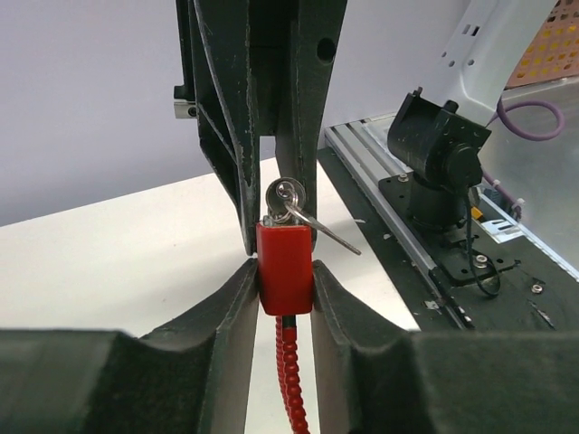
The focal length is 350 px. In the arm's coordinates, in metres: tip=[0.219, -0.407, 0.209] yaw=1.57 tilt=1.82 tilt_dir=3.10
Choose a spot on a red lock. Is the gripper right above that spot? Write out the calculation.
Red lock: at (284, 246)
Where the gripper would land: (282, 265)
Offset right in the image ≈ 0.006 m
Offset up in the image ≈ -0.021 m, after correcting for the viewing angle (in raw pixels, the point is above the landing spot)
Image right, in the arm's axes = (cos(yaw), sin(yaw)) = (cos(1.57), sin(1.57)) = (0.001, 1.000)
Image up, in the arm's axes = (-sin(yaw), cos(yaw)) = (-1.000, 0.001)
Move = offset right * image right + offset up * image up = 0.006 * (0.001, 1.000) + (-0.021) * (-1.000, 0.001) = (0.021, 0.006) m
Target = tip + move = (0.219, -0.407) + (0.021, 0.006) = (0.240, -0.401) m
Distance to move = sqrt(0.021^2 + 0.006^2) = 0.022 m
Lined up (within 0.02 m)? 0.022 >= 0.02, so no
